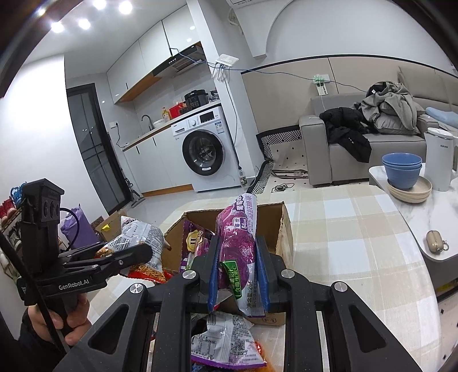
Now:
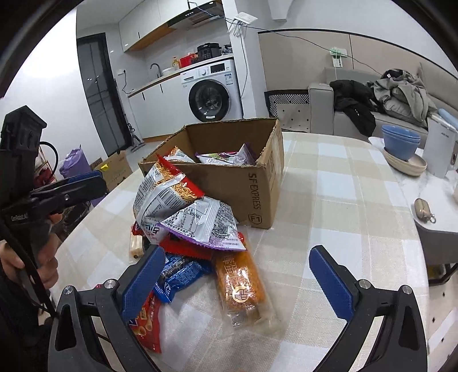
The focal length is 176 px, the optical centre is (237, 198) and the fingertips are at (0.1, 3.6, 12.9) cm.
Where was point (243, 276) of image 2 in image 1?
out of view
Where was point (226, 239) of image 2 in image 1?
[245, 356]
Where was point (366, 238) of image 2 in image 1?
[382, 313]
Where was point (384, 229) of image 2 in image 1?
[399, 295]
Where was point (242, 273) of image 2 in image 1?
out of view
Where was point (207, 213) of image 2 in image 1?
[222, 337]
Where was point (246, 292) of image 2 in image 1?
out of view
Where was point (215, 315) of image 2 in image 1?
out of view
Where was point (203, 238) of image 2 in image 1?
[222, 359]
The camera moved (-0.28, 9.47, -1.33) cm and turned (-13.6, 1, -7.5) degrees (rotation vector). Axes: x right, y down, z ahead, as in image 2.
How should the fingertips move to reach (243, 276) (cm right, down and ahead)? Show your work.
Same point in image 1: out of view, so can't triangulate
Depth ≈ 16.8 cm
Right of the camera ≈ 0.7 cm
Down from the camera ≈ 8.0 cm
From the fingertips = (right, down, depth) − fingertips = (0.7, 8.0, 16.8) − (0.1, 3.6, 12.9) = (0.6, 4.4, 3.9) cm
Between the fingers? no
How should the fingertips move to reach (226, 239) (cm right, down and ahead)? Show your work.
Same point in image 1: (245, 356)
Lens distortion: too large to triangulate
Depth ≈ 18.9 cm
Right of the camera = (x − centre x) × depth ÷ focal length = (226 − 237) × 18.9 ÷ 176 = -1.2 cm
Down from the camera = (y − centre y) × depth ÷ focal length = (239 − 198) × 18.9 ÷ 176 = 4.4 cm
From the fingertips = (right, down, depth) − fingertips = (-1.2, 4.4, 18.9) − (0.1, 3.6, 12.9) = (-1.3, 0.8, 6.0) cm
Between the fingers? no
